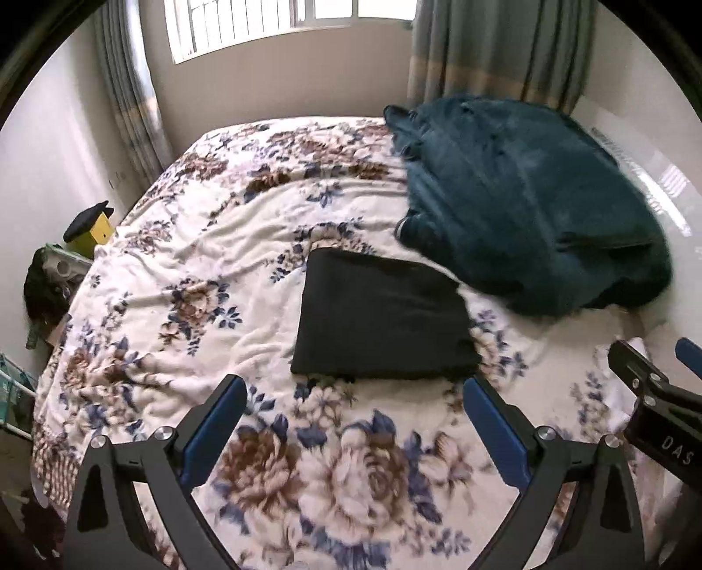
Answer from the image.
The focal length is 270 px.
viewer distance to the floral bedspread at pixel (x=184, y=272):
515 mm
Euclidean the surface at (x=377, y=479)–the surface at (x=397, y=496):
42 mm
black garment pixel:
(x=382, y=316)
bulky teal blanket (x, y):
(x=527, y=206)
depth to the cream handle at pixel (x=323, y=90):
not found
more remote of the surface at (x=312, y=521) and the surface at (x=384, y=258):
the surface at (x=384, y=258)
